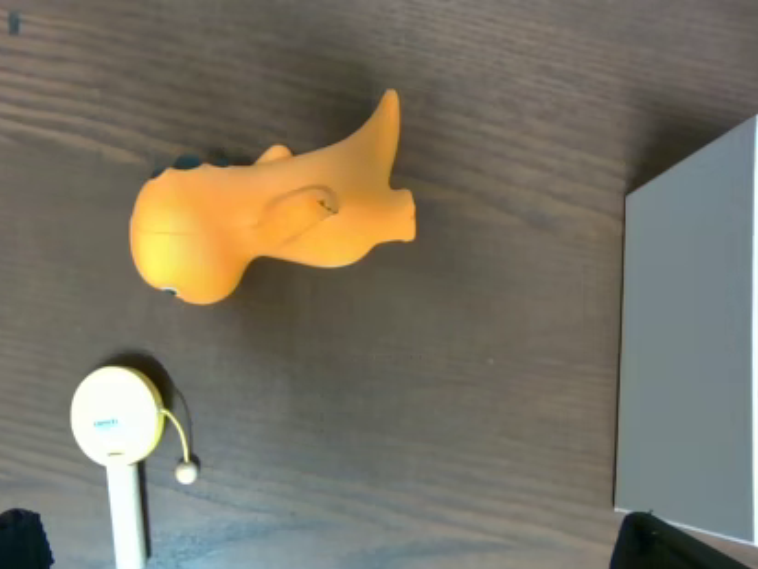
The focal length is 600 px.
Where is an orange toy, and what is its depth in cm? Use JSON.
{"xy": [310, 209], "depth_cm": 26.2}
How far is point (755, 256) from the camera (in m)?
0.25
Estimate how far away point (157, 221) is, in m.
0.27
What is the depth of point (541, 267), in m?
0.35
